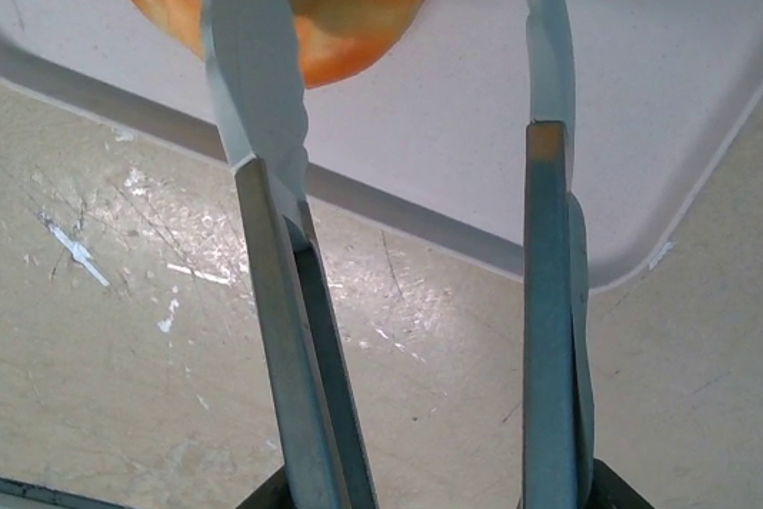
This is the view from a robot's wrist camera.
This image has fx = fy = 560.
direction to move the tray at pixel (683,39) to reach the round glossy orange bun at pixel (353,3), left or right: left
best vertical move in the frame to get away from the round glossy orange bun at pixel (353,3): down
